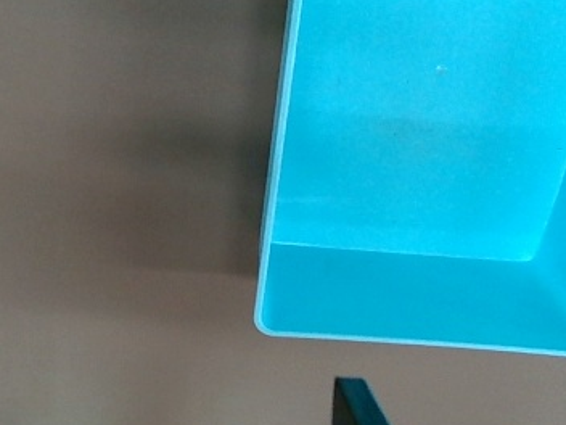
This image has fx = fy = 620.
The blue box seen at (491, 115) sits 452 millimeters from the camera.
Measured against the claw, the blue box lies right.
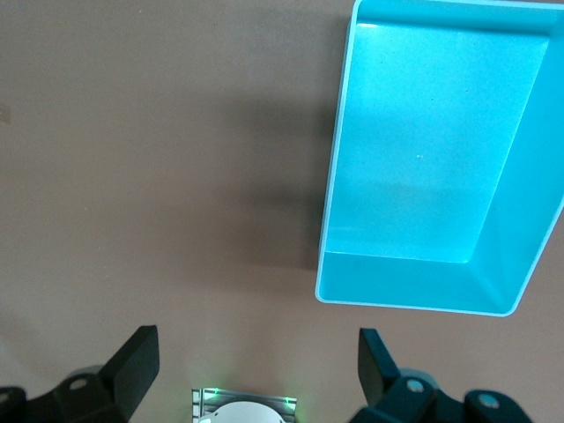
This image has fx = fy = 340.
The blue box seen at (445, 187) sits 452 millimeters from the camera.
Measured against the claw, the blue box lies right.
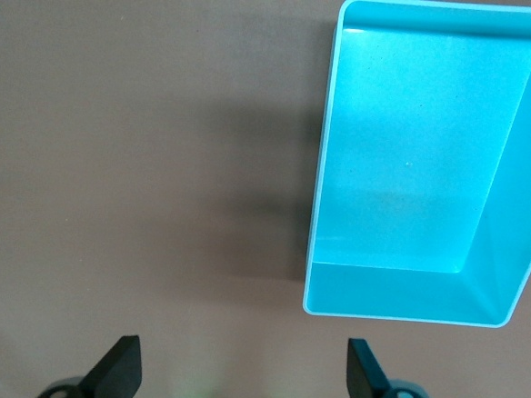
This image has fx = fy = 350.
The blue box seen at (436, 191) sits 452 millimeters from the camera.
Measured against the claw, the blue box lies right.
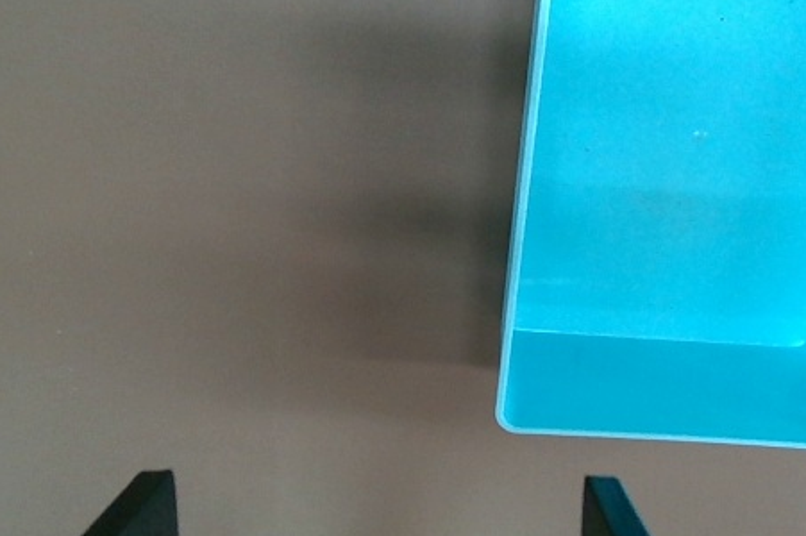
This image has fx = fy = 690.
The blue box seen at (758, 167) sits 447 millimeters from the camera.
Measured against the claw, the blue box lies right.
